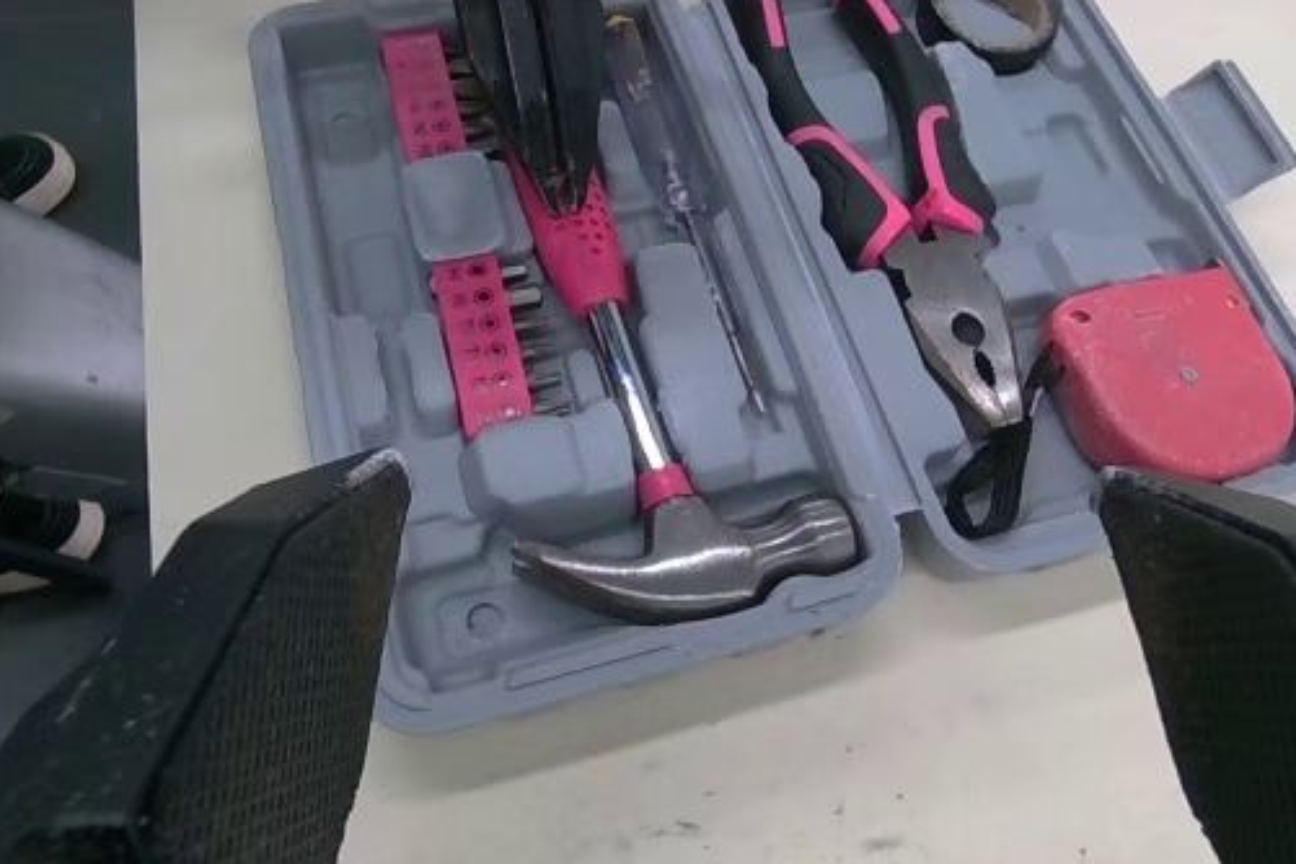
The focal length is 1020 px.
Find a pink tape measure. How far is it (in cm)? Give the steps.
Pixel: (1173, 373)
Edge pixels: (1056, 403), (1280, 361)
Span in the image = √((1280 - 1056)² + (403 - 361)²) = 228 px
Actual span ≈ 6.0 cm
Depth = focal length × actual span / span in the image = 1020 × 6.0 / 228 = 26.8 cm
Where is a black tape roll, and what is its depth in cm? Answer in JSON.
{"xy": [992, 3], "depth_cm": 32.0}
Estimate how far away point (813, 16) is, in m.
0.31
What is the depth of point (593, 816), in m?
0.22
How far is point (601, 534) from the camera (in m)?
0.23
